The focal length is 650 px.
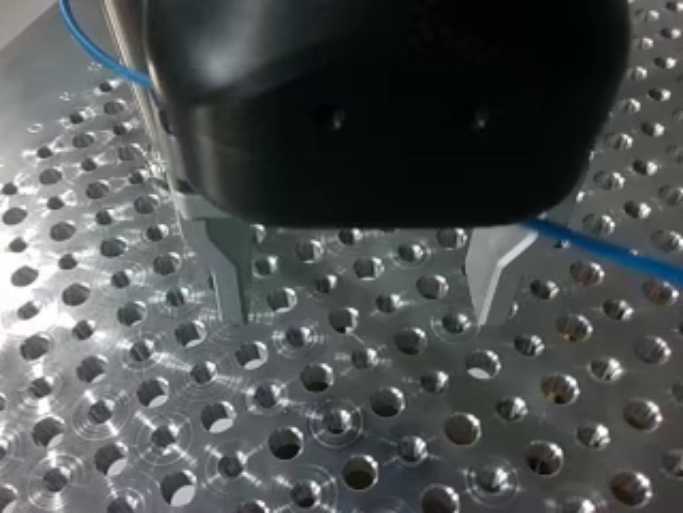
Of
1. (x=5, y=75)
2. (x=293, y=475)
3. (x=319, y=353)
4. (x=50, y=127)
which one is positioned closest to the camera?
(x=293, y=475)

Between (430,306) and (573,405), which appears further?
(430,306)

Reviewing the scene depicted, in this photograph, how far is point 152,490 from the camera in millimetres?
158

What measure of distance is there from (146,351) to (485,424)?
0.315ft

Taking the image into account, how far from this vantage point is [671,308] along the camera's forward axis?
18.5 cm

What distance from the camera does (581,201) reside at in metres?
0.211

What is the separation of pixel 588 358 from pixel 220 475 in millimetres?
101

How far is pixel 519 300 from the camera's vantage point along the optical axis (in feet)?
0.618

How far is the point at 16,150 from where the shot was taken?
9.41 inches

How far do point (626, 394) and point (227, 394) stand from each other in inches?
4.10

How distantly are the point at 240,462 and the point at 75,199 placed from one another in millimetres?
115

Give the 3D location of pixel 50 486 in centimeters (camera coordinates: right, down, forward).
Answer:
(-7.3, 5.8, 16.0)

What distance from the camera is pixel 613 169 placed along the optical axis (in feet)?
0.718

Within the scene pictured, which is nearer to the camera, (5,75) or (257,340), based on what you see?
(257,340)

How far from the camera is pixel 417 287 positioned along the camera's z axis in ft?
0.633

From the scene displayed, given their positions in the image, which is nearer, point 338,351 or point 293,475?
point 293,475

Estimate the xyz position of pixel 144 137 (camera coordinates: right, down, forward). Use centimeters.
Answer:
(-7.3, -4.4, 24.0)

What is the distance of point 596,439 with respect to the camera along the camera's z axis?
0.163 m

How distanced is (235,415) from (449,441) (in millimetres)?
56

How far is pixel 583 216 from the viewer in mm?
207

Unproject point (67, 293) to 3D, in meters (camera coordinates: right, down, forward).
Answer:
(-0.085, 0.012, 0.197)

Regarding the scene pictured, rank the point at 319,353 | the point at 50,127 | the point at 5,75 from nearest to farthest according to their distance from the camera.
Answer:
1. the point at 319,353
2. the point at 50,127
3. the point at 5,75

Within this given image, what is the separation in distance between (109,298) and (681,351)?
0.163 m
